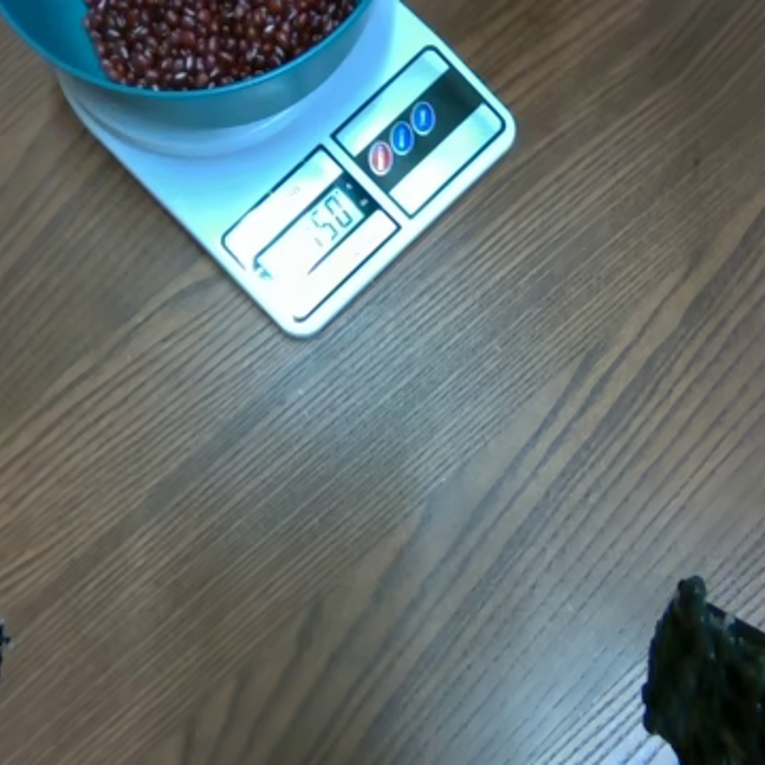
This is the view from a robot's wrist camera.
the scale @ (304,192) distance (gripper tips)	26.4cm.
